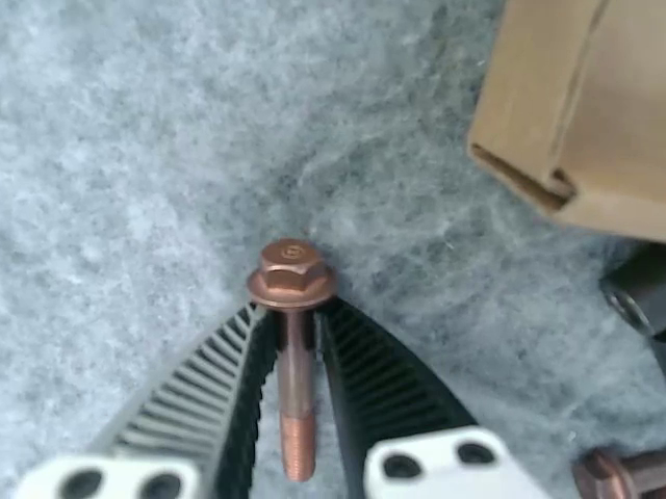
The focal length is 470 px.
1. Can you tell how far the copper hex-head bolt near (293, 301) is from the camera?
I'd estimate 10.6 cm.
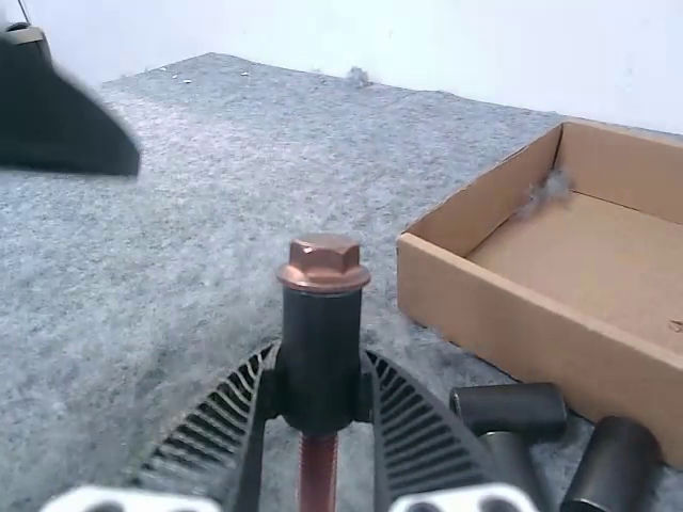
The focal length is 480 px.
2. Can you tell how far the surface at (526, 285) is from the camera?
I'd estimate 22.8 cm.
